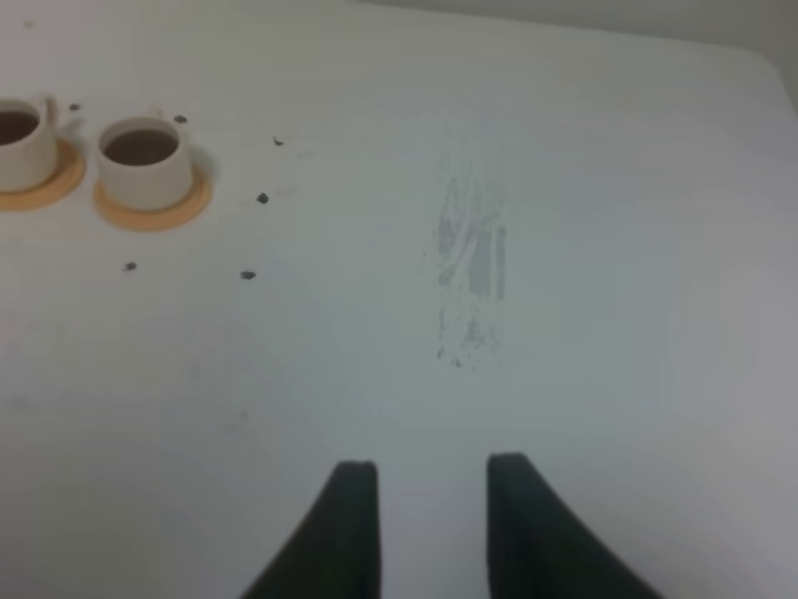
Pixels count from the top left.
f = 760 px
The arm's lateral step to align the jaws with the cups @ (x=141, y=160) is 16.1 cm to the left.
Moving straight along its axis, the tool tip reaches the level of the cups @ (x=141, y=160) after 40.4 cm.
